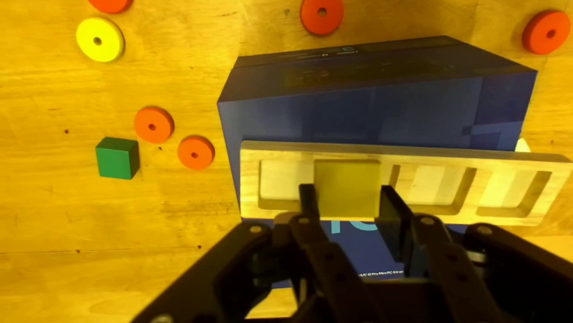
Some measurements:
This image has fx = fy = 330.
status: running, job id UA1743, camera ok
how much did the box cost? can't tell from the photo
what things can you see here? orange and yellow discs, a green cube, a dark blue box, a wooden tray, a yellowish block, a black gripper
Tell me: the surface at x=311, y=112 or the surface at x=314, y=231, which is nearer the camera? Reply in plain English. Comparing how far the surface at x=311, y=112 and the surface at x=314, y=231 are from the camera, the nearer is the surface at x=314, y=231.
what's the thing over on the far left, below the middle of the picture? that's a small green cube.
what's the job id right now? the job id is UA1743.
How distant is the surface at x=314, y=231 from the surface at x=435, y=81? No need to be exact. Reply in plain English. As the crow flies, the surface at x=435, y=81 to the surface at x=314, y=231 is 13 cm.
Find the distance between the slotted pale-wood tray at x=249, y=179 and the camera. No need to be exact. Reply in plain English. The camera is separated from the slotted pale-wood tray at x=249, y=179 by 21 cm.
